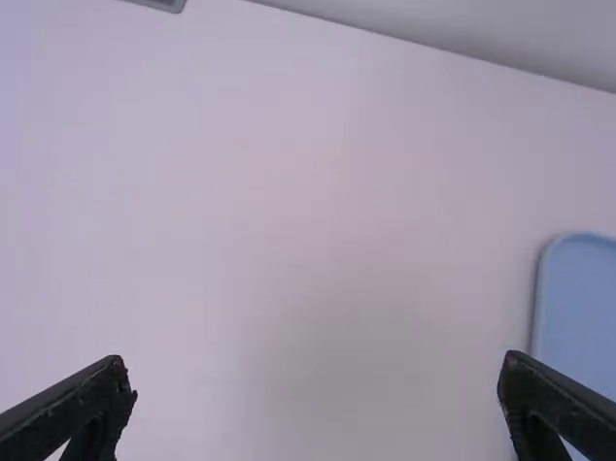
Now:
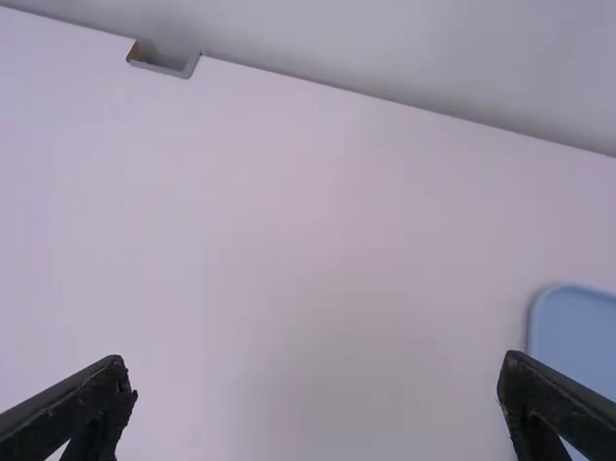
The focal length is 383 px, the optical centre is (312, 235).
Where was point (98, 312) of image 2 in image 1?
[93, 260]
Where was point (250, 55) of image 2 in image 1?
out of view
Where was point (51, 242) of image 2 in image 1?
[41, 188]
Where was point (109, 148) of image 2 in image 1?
[97, 89]
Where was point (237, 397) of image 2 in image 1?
[238, 345]
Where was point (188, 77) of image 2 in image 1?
[181, 11]
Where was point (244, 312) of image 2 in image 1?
[244, 259]
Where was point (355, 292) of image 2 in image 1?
[358, 240]
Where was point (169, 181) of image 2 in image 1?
[162, 124]
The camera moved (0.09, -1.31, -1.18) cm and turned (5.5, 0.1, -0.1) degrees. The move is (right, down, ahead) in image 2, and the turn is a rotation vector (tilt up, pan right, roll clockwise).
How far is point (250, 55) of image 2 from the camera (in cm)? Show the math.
Same point in image 1: out of view, so can't triangulate
Estimated depth ≈ 37.8 cm
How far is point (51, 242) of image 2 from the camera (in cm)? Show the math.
Same point in image 1: (41, 188)
Lens distortion: small
With the camera's turn undone = (41, 188) rotated by (-5.5, -0.1, 0.1) degrees = (42, 224)
Disparity in y = 224 - 242 = -18 px
Pixels from centre = 224 - 235 = -11 px
Depth = (focal length * move down - pixels from centre * move ahead) / disparity = (383 * (-1.31) - (-11) * (-1.18)) / (-18) = (-501.73 - 12.98) / (-18) = -514.71 / (-18) = 28.6 cm
